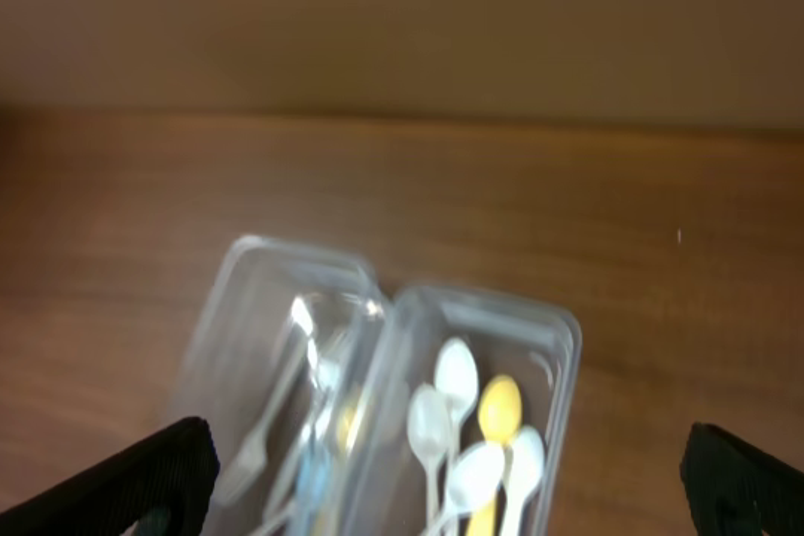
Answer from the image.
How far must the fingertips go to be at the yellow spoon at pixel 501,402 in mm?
Around 306 mm to the yellow spoon at pixel 501,402.

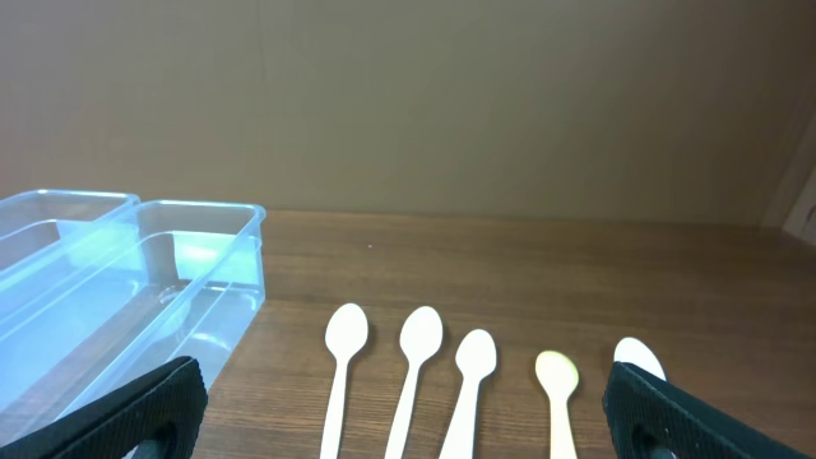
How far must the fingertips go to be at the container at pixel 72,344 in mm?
Around 398 mm to the container at pixel 72,344.

